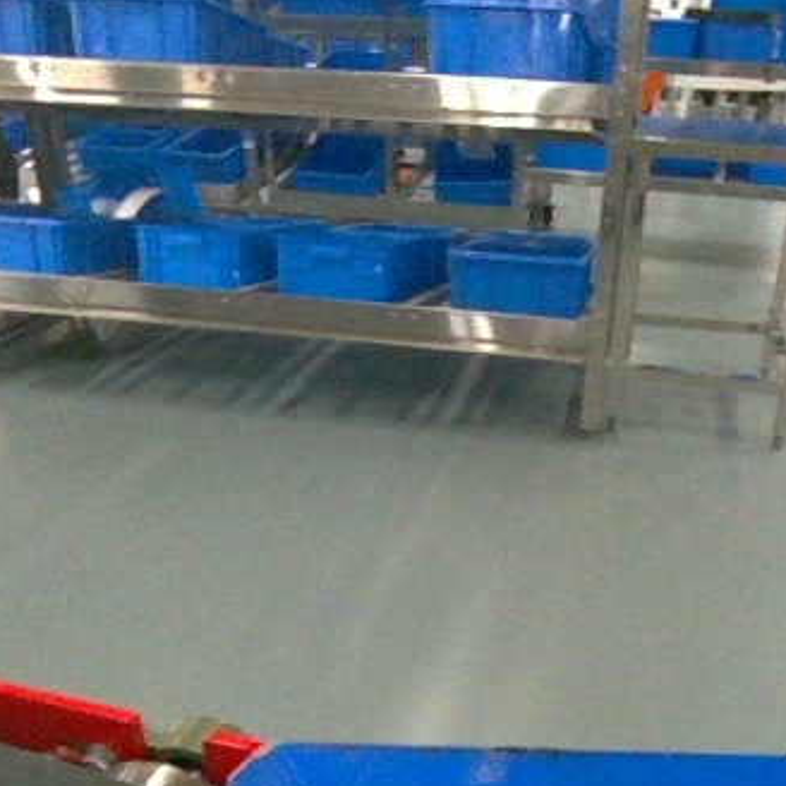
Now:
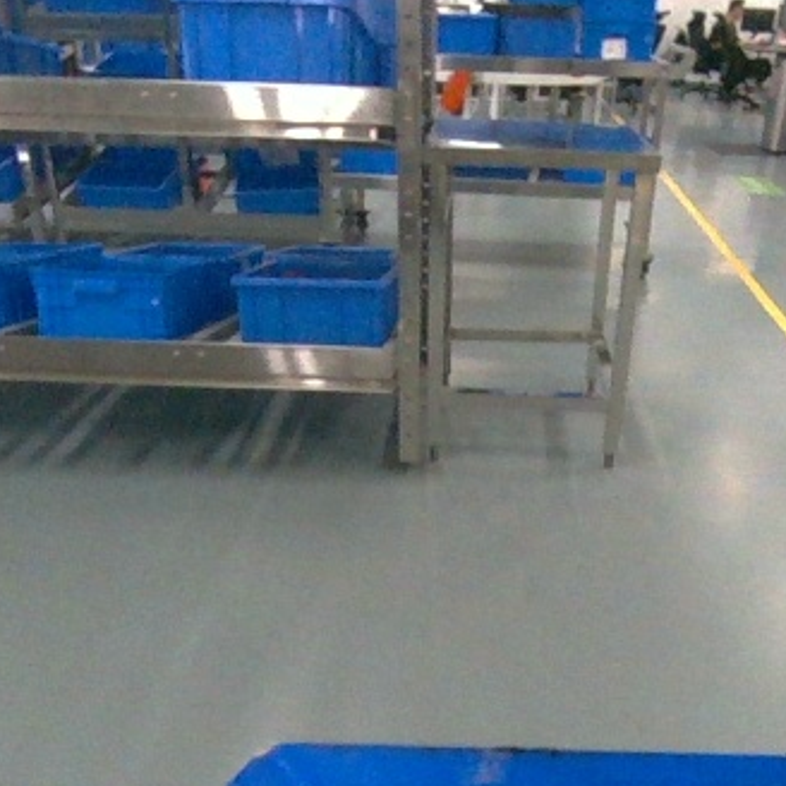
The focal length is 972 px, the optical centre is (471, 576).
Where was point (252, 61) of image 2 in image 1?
[489, 58]
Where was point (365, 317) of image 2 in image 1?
[563, 292]
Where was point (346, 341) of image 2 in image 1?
[544, 312]
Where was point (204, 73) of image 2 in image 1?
[445, 68]
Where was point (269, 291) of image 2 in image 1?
[481, 263]
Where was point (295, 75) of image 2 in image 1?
[526, 72]
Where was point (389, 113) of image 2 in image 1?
[604, 108]
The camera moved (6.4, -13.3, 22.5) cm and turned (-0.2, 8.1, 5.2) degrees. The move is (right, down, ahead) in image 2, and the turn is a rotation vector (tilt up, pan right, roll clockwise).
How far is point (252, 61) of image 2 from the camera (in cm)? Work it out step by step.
Match in image 1: (489, 58)
Lens distortion: small
With the camera's turn undone = (489, 58) rotated by (0.2, -8.1, -5.2) degrees = (303, 55)
Parallax in x = 303 − 252 = 51 px
Pixels from centre = 303 − 471 = -168 px
Depth = (focal length × move right − pixels from centre × move ahead) / parallax = (972 × 6.4 − (-168) × 22.5) / 51 = (6220.8 − (-3780)) / 51 = 10000.8 / 51 = 196.1 cm
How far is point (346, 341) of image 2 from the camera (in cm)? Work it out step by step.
Match in image 1: (544, 312)
Lens distortion: small
With the camera's turn undone = (544, 312) rotated by (0.2, -8.1, -5.2) degrees = (382, 309)
Parallax in x = 382 − 346 = 36 px
Pixels from centre = 382 − 471 = -89 px
Depth = (focal length × move right − pixels from centre × move ahead) / parallax = (972 × 6.4 − (-89) × 22.5) / 36 = (6220.8 − (-2002.5)) / 36 = 8223.3 / 36 = 228.4 cm
